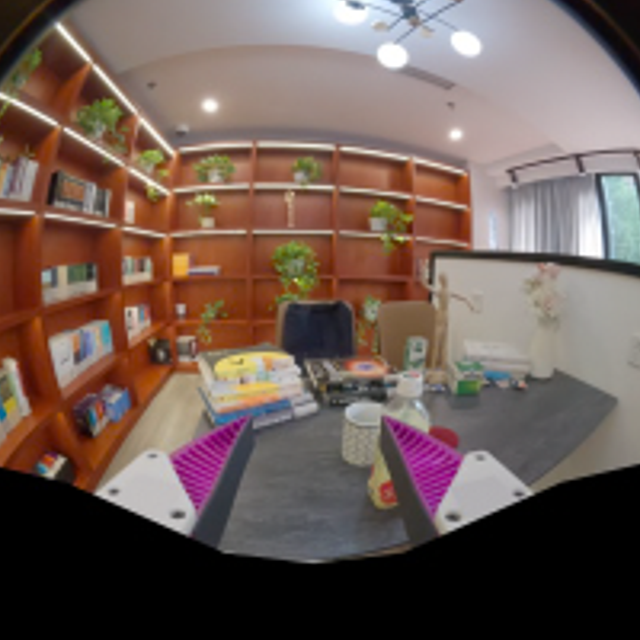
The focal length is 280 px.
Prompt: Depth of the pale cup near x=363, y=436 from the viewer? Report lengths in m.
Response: 0.43 meters

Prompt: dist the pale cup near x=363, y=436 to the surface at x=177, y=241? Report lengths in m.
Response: 2.72 meters

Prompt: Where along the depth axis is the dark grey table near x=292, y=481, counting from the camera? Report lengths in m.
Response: 0.40 meters

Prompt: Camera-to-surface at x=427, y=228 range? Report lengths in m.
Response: 2.79 meters

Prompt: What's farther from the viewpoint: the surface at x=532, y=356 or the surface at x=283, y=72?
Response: the surface at x=283, y=72

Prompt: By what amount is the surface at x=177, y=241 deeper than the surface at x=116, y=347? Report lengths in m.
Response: 0.90 meters

